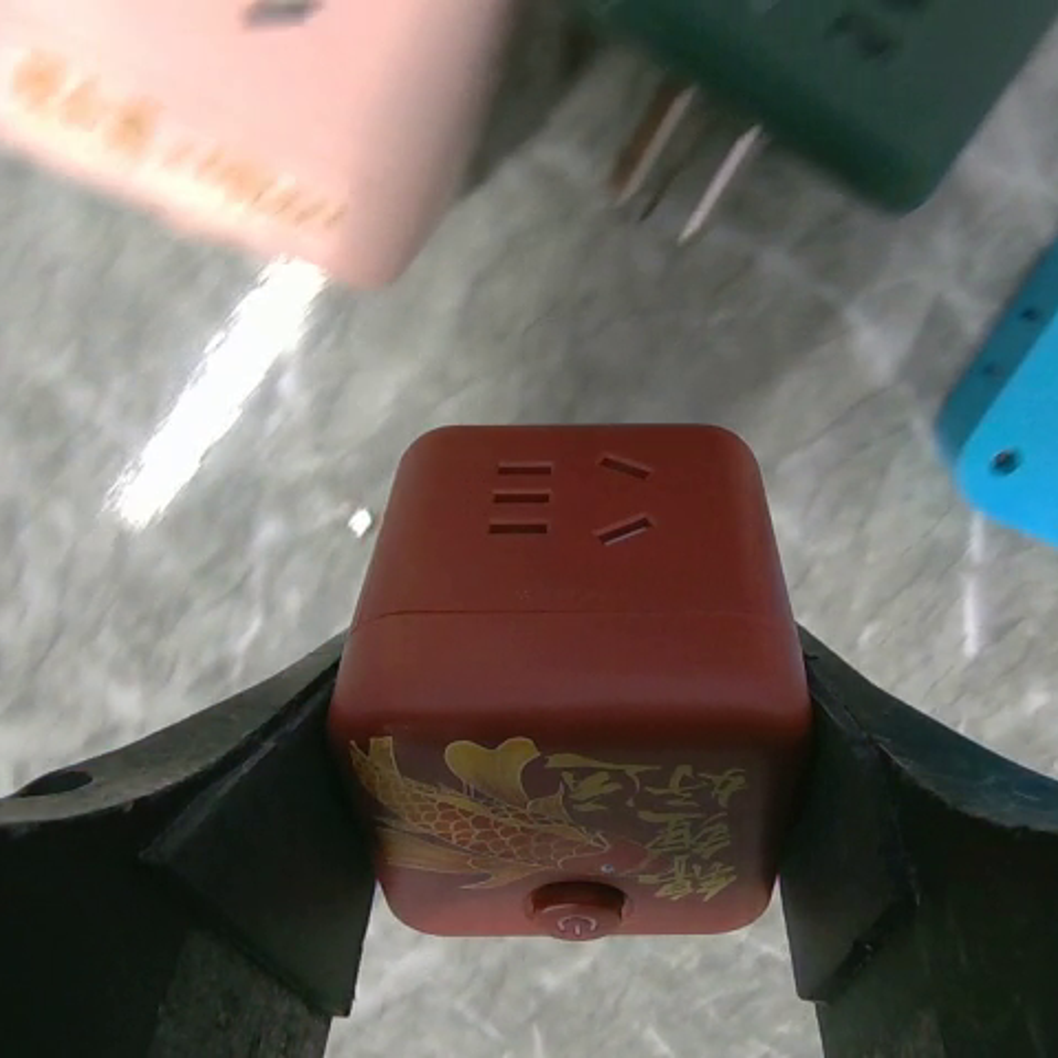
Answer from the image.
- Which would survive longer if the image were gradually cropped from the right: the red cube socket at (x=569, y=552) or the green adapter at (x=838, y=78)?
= the red cube socket
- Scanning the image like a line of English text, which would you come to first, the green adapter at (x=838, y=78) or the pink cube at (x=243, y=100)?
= the pink cube
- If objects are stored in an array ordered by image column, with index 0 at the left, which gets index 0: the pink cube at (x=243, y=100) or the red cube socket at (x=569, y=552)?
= the pink cube
